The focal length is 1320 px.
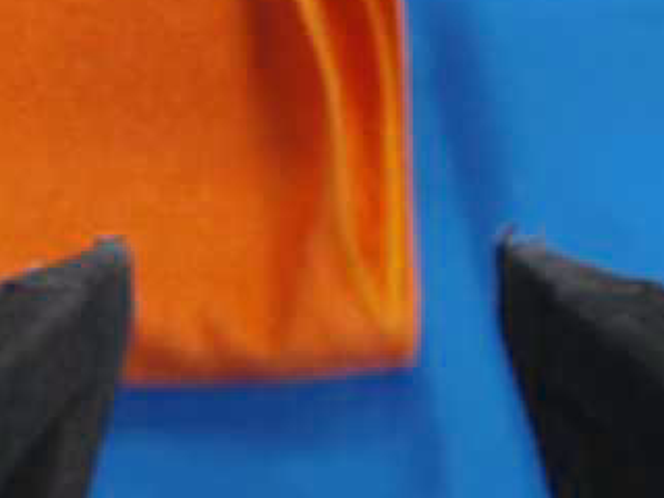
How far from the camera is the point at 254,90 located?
14.35 inches

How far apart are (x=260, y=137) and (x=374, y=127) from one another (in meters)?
0.032

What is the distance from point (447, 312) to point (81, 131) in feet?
0.364

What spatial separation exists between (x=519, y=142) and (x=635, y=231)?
4.1cm

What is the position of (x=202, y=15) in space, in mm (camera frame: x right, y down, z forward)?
(-37, -67, 376)

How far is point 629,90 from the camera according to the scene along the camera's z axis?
1.276 feet

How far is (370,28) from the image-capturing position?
14.54 inches

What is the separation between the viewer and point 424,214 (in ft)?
1.206

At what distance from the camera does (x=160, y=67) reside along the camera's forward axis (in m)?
0.369

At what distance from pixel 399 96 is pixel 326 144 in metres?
0.033

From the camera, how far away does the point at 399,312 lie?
33.1 centimetres

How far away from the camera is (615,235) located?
367 millimetres

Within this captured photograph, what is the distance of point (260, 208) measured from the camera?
347 millimetres

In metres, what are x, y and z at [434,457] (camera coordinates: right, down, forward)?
(0.026, 0.053, 0.336)

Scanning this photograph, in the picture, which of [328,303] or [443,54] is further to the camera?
[443,54]

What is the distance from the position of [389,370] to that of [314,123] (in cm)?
6.8

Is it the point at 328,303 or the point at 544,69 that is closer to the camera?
the point at 328,303

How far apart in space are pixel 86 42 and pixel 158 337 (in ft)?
0.314

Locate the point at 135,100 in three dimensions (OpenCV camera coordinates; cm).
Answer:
(-5.4, -4.1, 36.5)

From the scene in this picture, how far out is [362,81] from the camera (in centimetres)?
37.1
